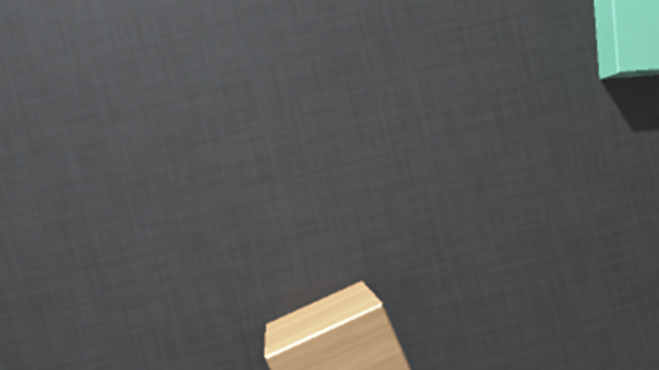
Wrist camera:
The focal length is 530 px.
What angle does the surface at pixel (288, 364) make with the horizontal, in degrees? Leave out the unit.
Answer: 0
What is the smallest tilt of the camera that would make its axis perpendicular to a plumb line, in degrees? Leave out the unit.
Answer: 84
